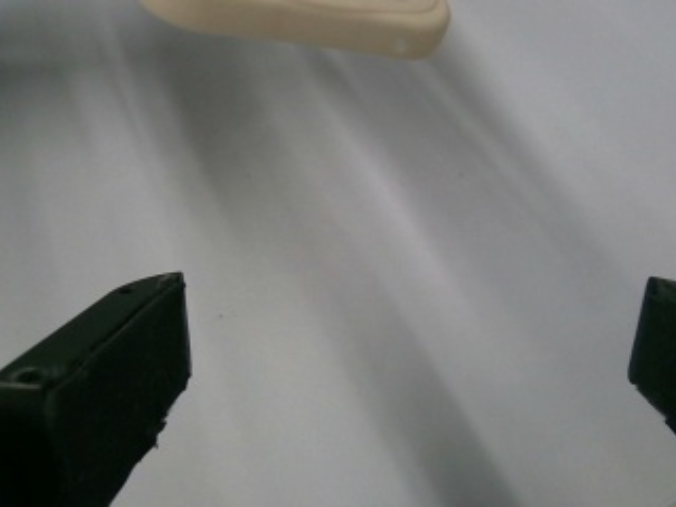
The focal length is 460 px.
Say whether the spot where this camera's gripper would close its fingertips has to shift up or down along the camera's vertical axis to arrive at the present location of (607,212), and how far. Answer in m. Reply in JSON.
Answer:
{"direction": "up", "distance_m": 0.024}

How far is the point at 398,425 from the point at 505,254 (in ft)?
0.272

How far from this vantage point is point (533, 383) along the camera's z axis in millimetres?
168

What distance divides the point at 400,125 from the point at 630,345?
0.467ft

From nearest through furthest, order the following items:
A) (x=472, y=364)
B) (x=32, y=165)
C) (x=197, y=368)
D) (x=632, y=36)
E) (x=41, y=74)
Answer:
(x=472, y=364) → (x=197, y=368) → (x=632, y=36) → (x=32, y=165) → (x=41, y=74)

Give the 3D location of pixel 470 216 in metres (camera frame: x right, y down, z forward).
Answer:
(0.059, -0.016, 0.202)

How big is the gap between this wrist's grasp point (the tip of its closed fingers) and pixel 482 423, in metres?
0.087

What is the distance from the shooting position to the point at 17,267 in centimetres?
24.5

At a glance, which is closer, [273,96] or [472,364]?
[472,364]

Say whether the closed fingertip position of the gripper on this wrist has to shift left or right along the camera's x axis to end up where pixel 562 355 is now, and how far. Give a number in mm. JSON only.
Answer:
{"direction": "right", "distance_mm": 71}

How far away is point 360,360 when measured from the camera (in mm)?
186

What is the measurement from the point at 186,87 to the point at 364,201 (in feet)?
0.456

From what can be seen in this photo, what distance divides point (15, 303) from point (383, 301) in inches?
7.22

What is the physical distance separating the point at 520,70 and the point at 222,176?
16.3 cm

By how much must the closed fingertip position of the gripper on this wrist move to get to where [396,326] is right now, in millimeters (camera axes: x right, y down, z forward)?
(9, 24, 77)

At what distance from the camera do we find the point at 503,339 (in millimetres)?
177

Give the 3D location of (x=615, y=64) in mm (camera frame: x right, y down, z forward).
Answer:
(139, -95, 221)

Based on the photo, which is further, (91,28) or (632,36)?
(91,28)

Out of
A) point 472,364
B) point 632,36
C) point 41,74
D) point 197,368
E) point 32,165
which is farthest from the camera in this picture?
point 41,74

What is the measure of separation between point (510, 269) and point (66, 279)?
212 millimetres

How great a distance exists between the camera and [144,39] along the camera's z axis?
305 mm

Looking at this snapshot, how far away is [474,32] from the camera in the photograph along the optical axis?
24.8cm

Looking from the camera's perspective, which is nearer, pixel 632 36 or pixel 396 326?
pixel 396 326

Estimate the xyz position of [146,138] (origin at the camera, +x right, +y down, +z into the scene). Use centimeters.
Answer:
(-10.7, -6.5, 26.5)

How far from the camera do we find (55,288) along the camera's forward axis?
0.234 meters

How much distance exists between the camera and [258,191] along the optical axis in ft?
0.763

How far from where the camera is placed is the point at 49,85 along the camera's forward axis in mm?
304
